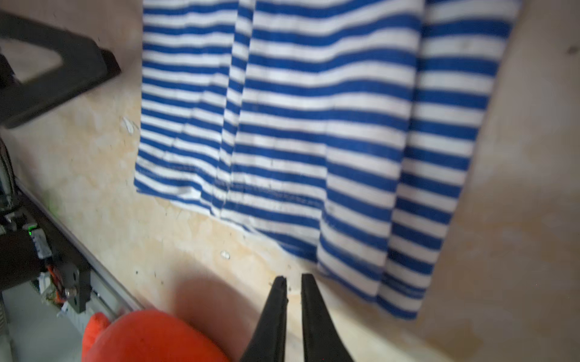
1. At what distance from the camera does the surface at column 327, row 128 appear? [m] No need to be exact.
It's about 0.08 m away.
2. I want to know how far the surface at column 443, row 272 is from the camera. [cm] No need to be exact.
8 cm.
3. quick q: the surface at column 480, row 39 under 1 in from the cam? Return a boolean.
false
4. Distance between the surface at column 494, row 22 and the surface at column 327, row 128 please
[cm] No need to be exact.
It's about 6 cm.
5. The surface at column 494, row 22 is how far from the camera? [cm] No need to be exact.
I'd estimate 6 cm.
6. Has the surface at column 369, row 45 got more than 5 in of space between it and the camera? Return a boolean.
false
